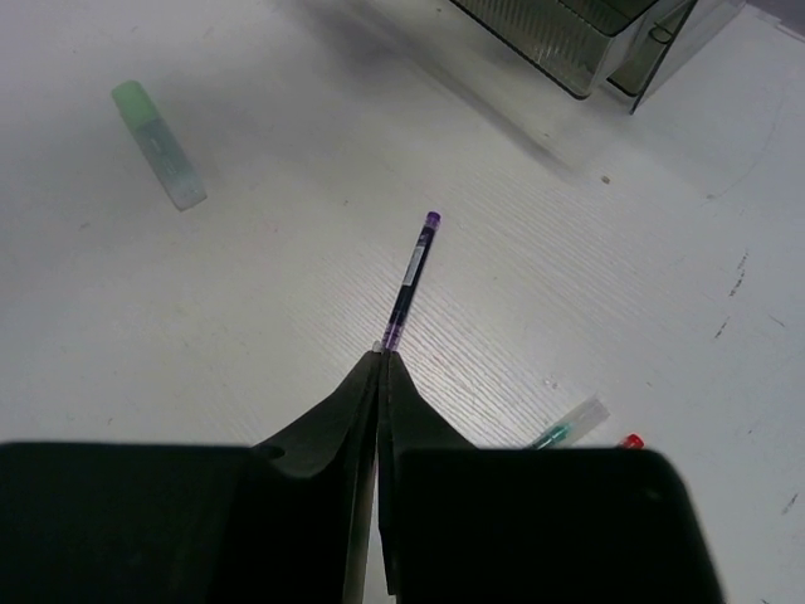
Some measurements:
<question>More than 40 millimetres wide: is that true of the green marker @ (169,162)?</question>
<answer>No</answer>
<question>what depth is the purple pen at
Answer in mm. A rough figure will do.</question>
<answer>Roughly 319 millimetres</answer>
